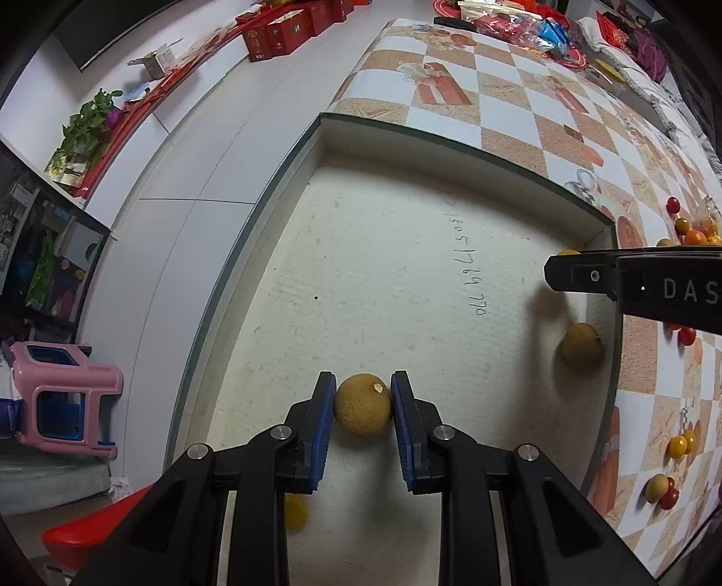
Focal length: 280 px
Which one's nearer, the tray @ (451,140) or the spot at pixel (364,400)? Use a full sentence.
The nearer to the camera, of the tray @ (451,140) and the spot at pixel (364,400), is the spot at pixel (364,400).
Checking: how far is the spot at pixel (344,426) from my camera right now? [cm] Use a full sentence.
Seen from the camera, the spot at pixel (344,426) lies at a depth of 10.7 centimeters.
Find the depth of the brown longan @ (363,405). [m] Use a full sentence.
Measured from the camera, the brown longan @ (363,405) is 0.103 meters away.
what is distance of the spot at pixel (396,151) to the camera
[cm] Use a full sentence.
The camera is separated from the spot at pixel (396,151) by 15.9 centimeters.
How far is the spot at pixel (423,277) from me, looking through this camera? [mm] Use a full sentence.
In camera coordinates, the spot at pixel (423,277) has a depth of 147 millimeters.
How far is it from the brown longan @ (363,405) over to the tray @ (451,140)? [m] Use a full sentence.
A string stretched from the brown longan @ (363,405) to the tray @ (451,140) would measure 0.150 meters.
